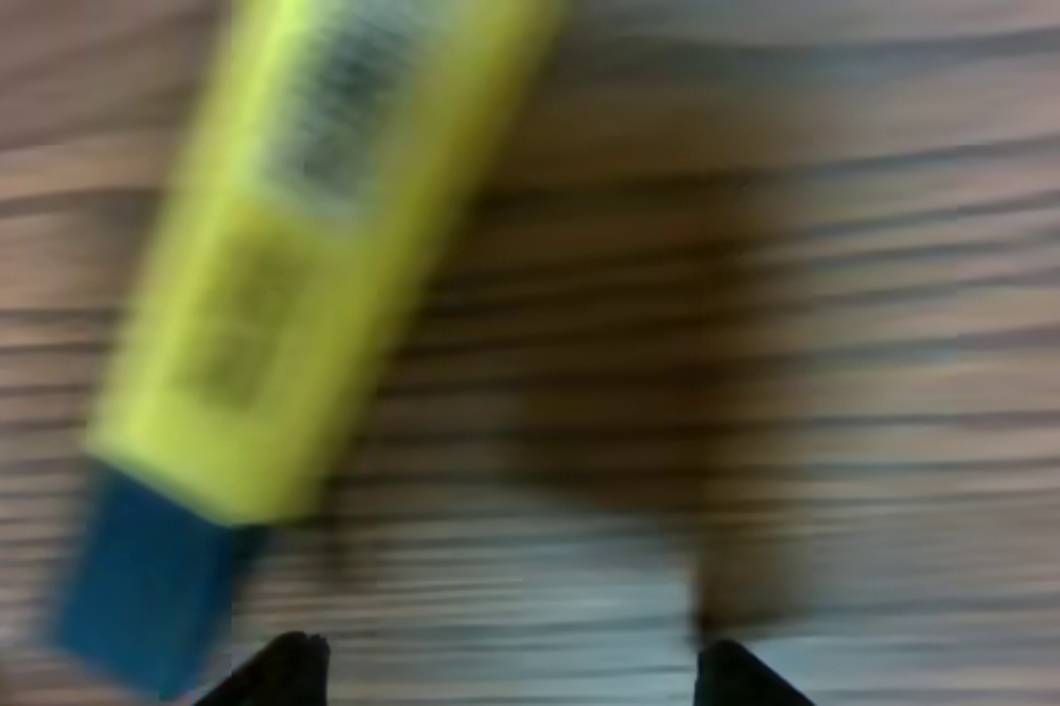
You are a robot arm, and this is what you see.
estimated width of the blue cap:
0.021 m
